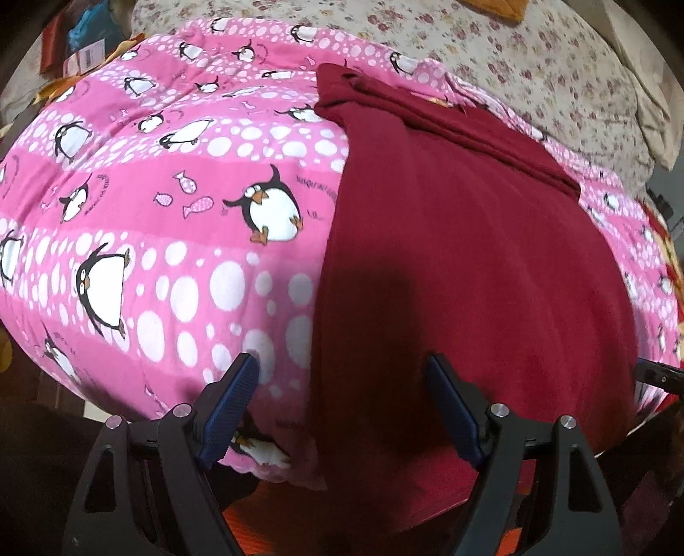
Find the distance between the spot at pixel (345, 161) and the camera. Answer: ~17.4 centimetres
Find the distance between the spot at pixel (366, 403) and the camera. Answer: ~10.7 centimetres
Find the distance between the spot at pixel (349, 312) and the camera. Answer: ~11.9 centimetres
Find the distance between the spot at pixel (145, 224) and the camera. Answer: ~12.3 centimetres
